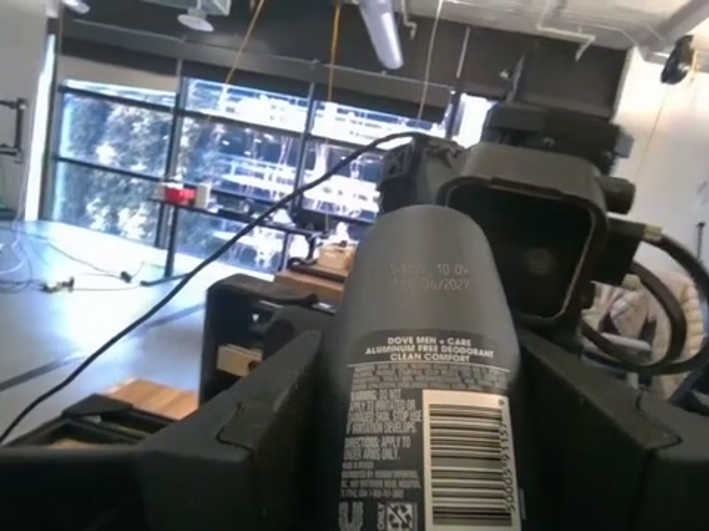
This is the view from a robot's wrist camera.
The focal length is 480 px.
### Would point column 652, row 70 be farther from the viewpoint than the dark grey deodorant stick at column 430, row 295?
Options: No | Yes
Yes

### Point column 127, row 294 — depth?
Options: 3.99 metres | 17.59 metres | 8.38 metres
3.99 metres

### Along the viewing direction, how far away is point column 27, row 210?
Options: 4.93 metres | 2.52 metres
4.93 metres

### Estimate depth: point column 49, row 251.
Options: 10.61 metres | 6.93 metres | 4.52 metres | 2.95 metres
4.52 metres

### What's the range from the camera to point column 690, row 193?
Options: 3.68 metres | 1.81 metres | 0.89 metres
3.68 metres

